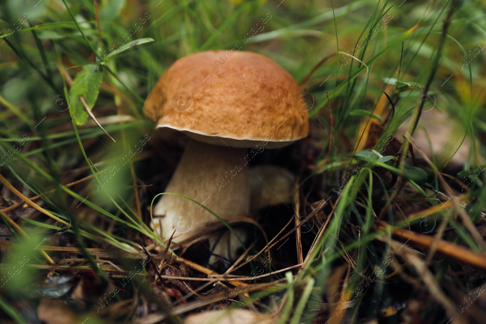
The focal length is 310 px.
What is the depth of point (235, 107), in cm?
15.0
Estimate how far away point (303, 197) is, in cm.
18.8
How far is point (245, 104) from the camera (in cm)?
15.1
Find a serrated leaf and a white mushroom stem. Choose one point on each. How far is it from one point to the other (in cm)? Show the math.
Serrated leaf: pixel (85, 90), depth: about 16.3 cm
White mushroom stem: pixel (206, 188), depth: about 18.7 cm
Offset in the image plane: about 8.0 cm
Depth offset = 18.7 - 16.3 = 2.4 cm
Straight-line distance = sqrt(offset in the image plane^2 + depth offset^2) = sqrt(8.0^2 + 2.4^2) = 8.4 cm
